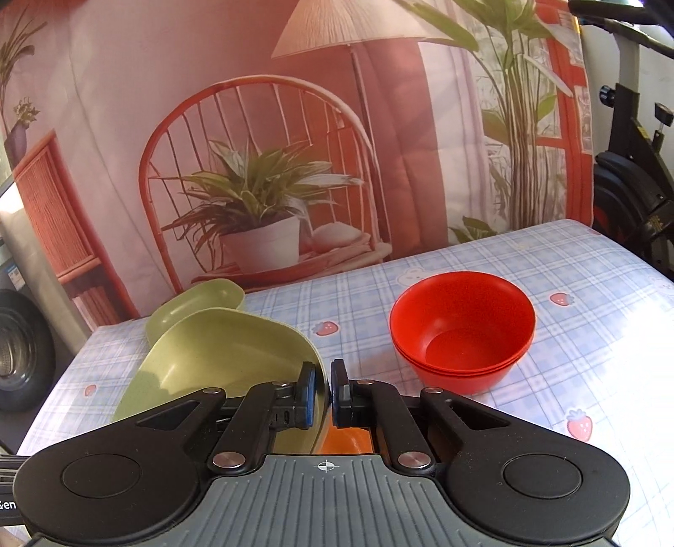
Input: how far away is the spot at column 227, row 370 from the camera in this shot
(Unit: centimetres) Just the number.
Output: 18.2
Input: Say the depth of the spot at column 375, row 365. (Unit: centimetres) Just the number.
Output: 28.8
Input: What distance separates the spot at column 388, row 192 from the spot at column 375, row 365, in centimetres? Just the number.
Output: 33.4
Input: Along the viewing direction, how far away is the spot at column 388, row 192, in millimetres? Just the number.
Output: 512
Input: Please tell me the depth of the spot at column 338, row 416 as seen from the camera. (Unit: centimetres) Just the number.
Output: 9.5
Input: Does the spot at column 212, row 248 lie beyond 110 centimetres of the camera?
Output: No
